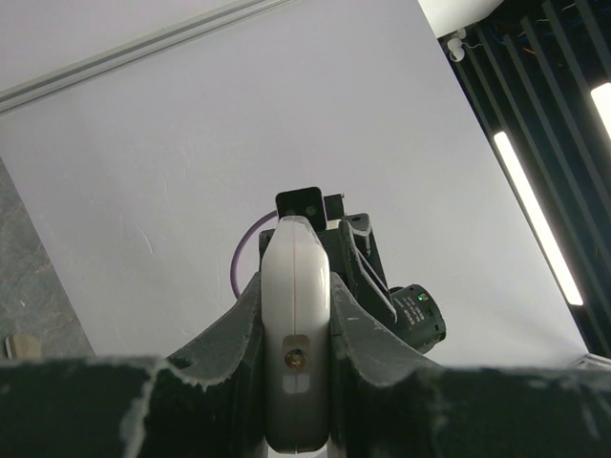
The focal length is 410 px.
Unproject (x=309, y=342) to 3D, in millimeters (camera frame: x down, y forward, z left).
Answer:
(26, 94, -1)

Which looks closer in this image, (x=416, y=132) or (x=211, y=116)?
(x=211, y=116)

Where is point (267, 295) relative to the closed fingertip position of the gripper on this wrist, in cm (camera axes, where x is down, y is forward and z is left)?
(-0.3, -5.2, 0.6)

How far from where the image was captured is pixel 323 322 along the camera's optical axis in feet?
0.316

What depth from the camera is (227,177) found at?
0.850 meters

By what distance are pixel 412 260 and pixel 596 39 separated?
158.1 centimetres

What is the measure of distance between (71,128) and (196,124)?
243mm

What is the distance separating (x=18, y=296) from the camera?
608 millimetres

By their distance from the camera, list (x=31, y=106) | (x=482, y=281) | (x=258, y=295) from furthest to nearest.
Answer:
1. (x=482, y=281)
2. (x=31, y=106)
3. (x=258, y=295)

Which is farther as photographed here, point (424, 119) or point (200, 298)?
point (424, 119)

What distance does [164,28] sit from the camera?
0.828 m

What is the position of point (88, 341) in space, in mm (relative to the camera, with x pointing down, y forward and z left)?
(206, 752, 400)

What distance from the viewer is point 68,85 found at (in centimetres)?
81.1

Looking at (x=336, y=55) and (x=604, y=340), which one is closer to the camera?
(x=336, y=55)

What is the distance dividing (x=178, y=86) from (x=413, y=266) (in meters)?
0.625

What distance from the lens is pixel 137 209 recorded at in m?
0.820

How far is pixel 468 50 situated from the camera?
2427 millimetres

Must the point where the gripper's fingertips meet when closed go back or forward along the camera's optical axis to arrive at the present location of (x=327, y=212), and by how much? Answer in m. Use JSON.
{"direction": "forward", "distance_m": 0.219}

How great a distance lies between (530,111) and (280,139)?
196.4cm

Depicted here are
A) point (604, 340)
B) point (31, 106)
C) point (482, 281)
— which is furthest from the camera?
point (604, 340)

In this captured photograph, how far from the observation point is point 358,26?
909 mm

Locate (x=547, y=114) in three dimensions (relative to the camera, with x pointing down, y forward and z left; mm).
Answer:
(-592, 2133, -1255)

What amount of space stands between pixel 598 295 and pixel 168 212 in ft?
8.161

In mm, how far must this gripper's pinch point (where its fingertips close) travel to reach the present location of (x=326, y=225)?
208

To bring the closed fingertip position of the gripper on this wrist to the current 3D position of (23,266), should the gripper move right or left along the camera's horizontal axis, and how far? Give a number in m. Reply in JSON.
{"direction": "left", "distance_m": 0.452}

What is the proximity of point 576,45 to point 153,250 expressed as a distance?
202.8 centimetres

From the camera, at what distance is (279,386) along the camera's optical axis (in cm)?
9.4
